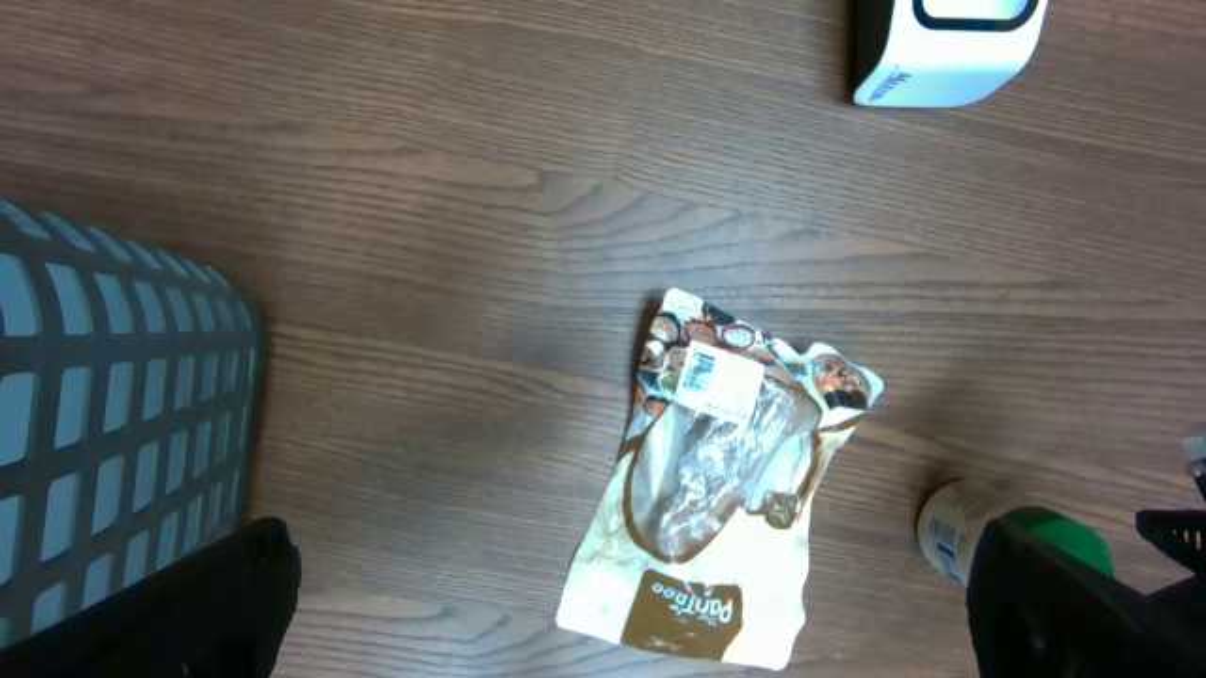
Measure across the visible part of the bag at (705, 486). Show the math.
Actual size ≈ 12.9 cm
Opposite edges: (620, 458), (808, 521)
Apparent size = sqrt((808 - 620)^2 + (521 - 458)^2) = 198 px
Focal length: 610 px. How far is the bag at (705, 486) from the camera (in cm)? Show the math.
Distance from the camera = focal length * actual size / apparent size = 610 * 12.9 / 198 = 39.7 cm
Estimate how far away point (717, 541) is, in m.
0.382
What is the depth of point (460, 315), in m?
0.386
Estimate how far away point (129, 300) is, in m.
0.223
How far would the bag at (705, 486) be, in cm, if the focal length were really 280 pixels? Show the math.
Distance from the camera = focal length * actual size / apparent size = 280 * 12.9 / 198 = 18.2 cm
